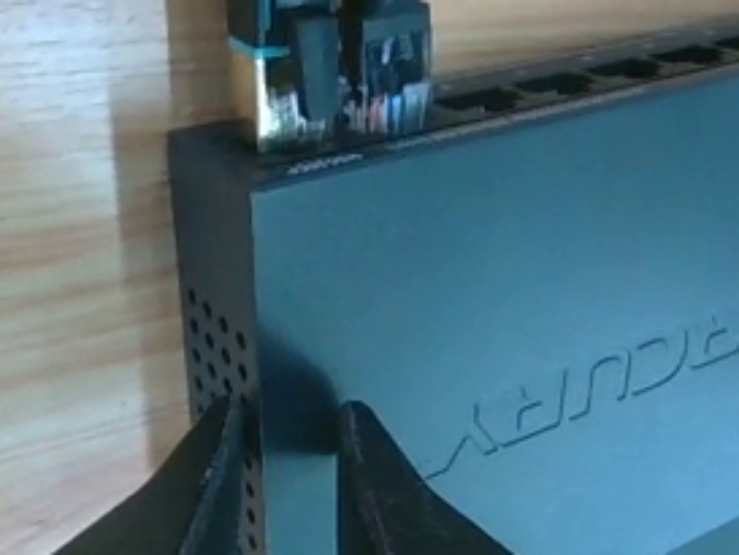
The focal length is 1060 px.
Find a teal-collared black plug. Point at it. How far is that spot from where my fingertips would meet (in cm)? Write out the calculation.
Where the fingertips would meet: at (286, 432), depth ≈ 14.9 cm
Teal-collared black plug: at (285, 41), depth ≈ 13.0 cm
Forward = object depth - fingertip depth = 13.0 - 14.9 = -1.9 cm
Right of the fingertips ≈ 0.0 cm
Down from the fingertips ≈ -5.0 cm
Straight-line distance = √(forward² + right² + down²) = √((-1.9)² + 0.0² + (-5.0)²) = 5.3 cm
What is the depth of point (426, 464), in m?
0.161
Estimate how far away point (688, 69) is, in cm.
16.6
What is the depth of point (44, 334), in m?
0.147
